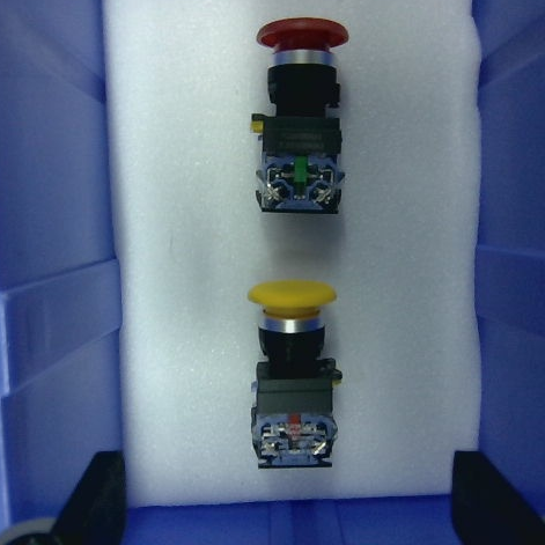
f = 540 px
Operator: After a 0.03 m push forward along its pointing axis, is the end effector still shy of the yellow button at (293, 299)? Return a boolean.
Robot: true
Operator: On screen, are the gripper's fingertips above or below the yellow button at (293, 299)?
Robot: below
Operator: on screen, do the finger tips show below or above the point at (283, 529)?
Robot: above
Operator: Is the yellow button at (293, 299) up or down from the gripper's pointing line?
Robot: up
